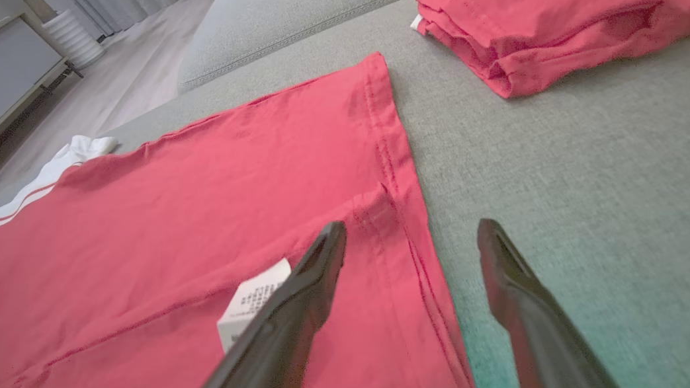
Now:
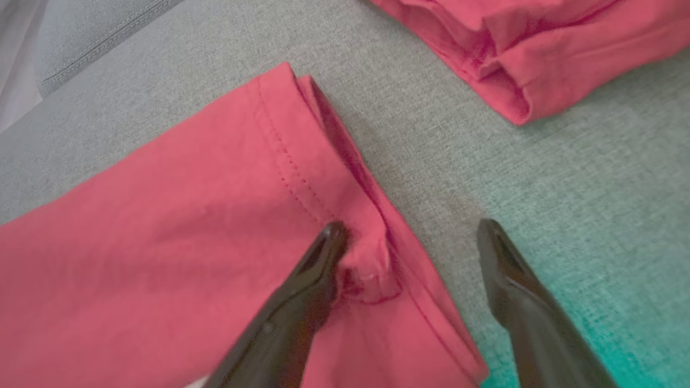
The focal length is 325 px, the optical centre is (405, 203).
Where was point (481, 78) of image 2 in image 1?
[490, 77]
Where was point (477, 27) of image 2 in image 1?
[488, 45]
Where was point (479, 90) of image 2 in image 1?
[488, 83]
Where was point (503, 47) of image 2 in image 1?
[501, 56]
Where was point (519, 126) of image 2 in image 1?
[507, 99]
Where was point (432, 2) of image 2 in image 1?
[467, 35]
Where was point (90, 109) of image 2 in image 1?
[243, 87]
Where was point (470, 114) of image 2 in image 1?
[481, 94]
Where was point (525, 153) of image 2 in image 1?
[509, 112]
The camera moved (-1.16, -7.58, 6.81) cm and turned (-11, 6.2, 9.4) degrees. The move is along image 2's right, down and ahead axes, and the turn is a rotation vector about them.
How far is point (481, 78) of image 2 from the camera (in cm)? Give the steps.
In image 1: (490, 77)
Lens distortion: small
Corrected for the turn = (490, 77) rotated by (11, -6.2, -9.4) degrees = (431, -9)
Parallax in y = -9 − 78 = -87 px
Pixels from centre = -9 − 203 = -212 px
Depth = (focal length × move down − pixels from centre × move ahead) ÷ parallax = (325 × (-7.58) − (-212) × 6.81) ÷ (-87) = (-2463.5 − (-1443.72)) ÷ (-87) = -1019.78 ÷ (-87) = 11.7 cm
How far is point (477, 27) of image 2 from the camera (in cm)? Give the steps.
In image 1: (488, 45)
Lens distortion: small
Corrected for the turn = (488, 45) rotated by (11, -6.2, -9.4) degrees = (425, -47)
Parallax in y = -47 − 27 = -74 px
Pixels from centre = -47 − 203 = -250 px
Depth = (focal length × move down − pixels from centre × move ahead) ÷ parallax = (325 × (-7.58) − (-250) × 6.81) ÷ (-74) = (-2463.5 − (-1702.5)) ÷ (-74) = -761 ÷ (-74) = 10.3 cm
